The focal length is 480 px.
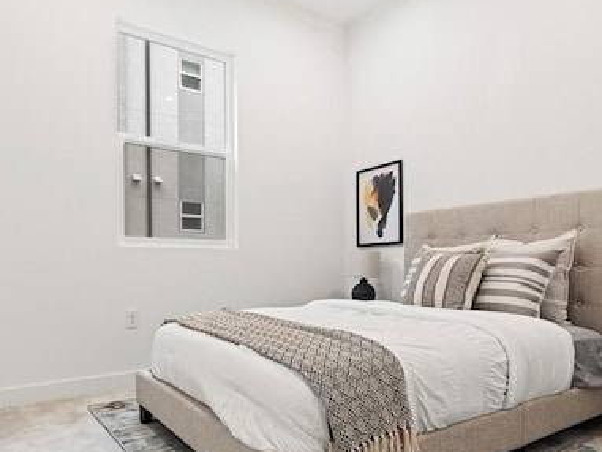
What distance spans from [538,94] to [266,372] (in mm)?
2752

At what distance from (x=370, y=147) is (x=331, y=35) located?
1.18m

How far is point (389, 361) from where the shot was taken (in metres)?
1.55

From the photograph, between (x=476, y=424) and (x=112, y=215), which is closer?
(x=476, y=424)

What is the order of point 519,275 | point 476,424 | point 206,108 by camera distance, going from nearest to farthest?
point 476,424 < point 519,275 < point 206,108

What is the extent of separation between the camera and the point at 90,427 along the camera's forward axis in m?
2.49

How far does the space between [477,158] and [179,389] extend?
2647mm

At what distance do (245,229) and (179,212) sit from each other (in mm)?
559

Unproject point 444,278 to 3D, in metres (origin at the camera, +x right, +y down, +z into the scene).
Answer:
(0.84, 0.32, 2.80)

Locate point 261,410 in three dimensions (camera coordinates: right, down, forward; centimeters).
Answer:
(-13, 58, 146)

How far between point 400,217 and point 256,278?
134cm

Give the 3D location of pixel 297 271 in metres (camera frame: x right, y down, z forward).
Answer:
(-0.03, 0.42, 4.35)

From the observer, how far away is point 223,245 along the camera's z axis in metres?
3.96

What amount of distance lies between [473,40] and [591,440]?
2.80 meters

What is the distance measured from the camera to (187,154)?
3935mm

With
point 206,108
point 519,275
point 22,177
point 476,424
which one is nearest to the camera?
point 476,424

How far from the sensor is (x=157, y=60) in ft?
12.7

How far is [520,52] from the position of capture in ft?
11.0

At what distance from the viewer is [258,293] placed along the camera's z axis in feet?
13.4

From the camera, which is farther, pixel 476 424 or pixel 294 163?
pixel 294 163

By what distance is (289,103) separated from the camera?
4443 mm

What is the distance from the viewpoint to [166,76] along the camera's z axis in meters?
3.92

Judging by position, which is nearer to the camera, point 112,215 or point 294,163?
point 112,215
